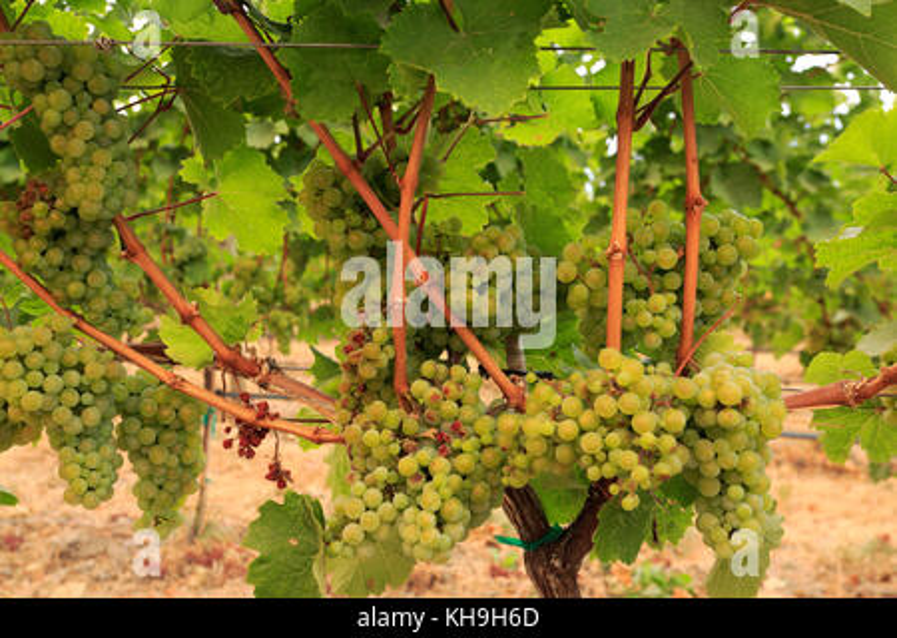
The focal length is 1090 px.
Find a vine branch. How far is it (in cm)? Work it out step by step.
Location: (405, 236)
Endpoints: (397, 395), (429, 80)
Apparent size = √((429 − 397)² + (395 − 80)²) = 317 px
Actual size ≈ 21.1 cm
Distance from the camera = focal length × actual size ÷ apparent size = 1090 × 21.1 ÷ 317 = 72.6 cm
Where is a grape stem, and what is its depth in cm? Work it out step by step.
Location: (690, 208)
Endpoints: (682, 44), (686, 359)
Apparent size = √((686 − 682)² + (359 − 44)²) = 315 px
Actual size ≈ 20.9 cm
Distance from the camera = focal length × actual size ÷ apparent size = 1090 × 20.9 ÷ 315 = 72.3 cm
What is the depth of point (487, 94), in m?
0.66
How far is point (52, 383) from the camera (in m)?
0.76
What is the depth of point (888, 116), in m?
0.80
